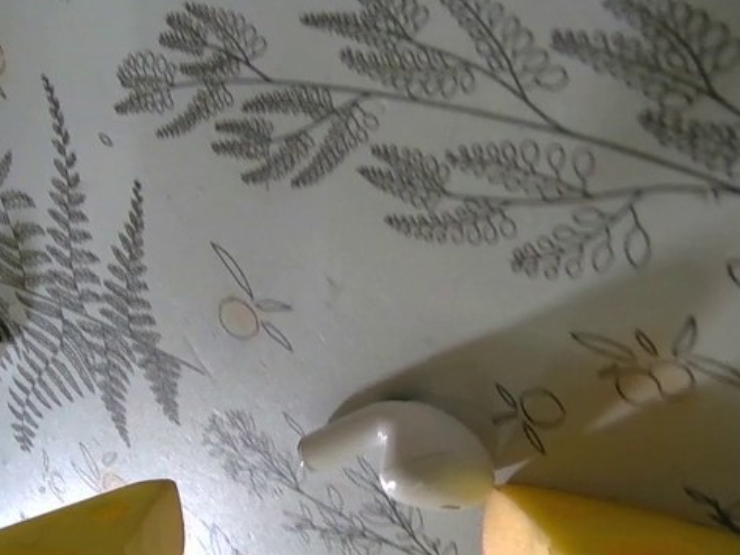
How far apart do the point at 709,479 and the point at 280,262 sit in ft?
0.22

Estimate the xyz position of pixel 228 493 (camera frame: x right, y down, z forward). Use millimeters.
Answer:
(-29, 44, 122)

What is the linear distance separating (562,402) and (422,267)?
0.086 ft

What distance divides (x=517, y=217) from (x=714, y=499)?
4.3 centimetres

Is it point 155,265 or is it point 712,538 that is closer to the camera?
point 712,538

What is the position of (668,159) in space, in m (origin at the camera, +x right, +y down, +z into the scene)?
(0.033, -0.013, 0.069)

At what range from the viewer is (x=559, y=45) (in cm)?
7.1

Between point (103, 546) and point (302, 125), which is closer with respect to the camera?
point (103, 546)

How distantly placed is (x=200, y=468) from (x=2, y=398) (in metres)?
0.07

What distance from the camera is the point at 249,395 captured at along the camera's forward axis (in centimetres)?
11.1

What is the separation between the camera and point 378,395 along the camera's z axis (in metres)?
0.10

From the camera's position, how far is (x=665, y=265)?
0.238 feet

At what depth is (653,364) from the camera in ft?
0.25

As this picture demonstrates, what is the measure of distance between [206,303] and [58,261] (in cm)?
4.1

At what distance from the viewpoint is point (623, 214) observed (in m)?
0.07

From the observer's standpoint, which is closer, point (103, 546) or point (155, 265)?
point (103, 546)

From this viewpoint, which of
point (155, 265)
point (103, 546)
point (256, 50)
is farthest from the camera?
point (155, 265)

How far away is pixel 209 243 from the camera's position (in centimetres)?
10.4

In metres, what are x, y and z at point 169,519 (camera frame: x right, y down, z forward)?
(-0.028, 0.034, 0.084)

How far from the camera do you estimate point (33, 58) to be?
0.11 metres

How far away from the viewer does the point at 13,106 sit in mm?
117

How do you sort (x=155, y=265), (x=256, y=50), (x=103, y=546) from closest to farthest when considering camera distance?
(x=103, y=546) → (x=256, y=50) → (x=155, y=265)

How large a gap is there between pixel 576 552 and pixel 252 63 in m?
0.08
